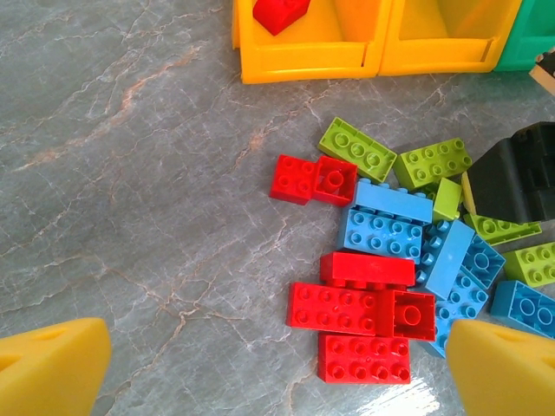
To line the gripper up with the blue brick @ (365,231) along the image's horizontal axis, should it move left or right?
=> Right
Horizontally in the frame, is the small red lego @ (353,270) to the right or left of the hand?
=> Right
